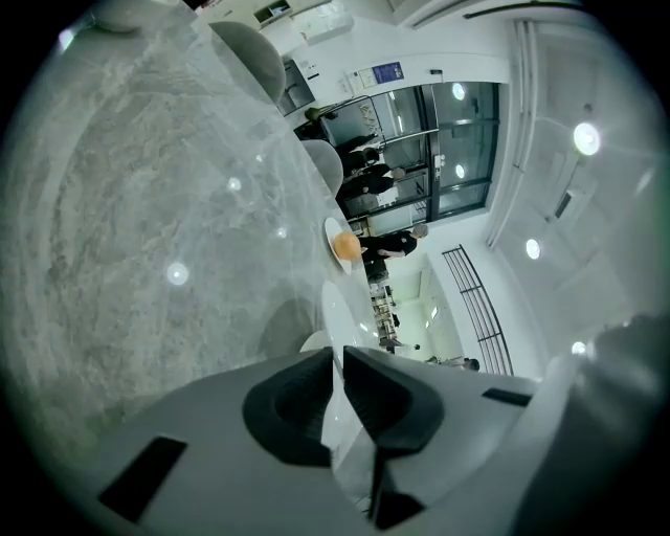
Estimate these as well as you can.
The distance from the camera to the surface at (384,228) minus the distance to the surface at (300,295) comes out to 4.12 metres.
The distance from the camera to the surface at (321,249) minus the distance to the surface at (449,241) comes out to -3.88 metres.
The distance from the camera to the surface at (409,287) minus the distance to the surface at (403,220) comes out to 1.06 metres.
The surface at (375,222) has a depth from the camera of 4.12 metres.
